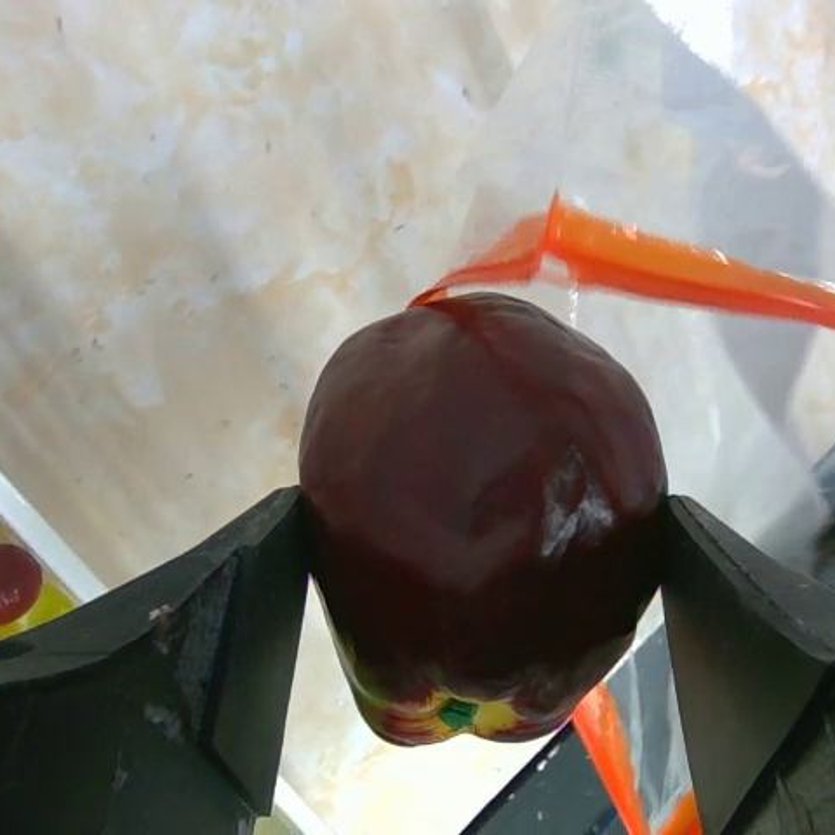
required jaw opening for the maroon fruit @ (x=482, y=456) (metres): 0.063
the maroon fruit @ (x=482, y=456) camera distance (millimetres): 121
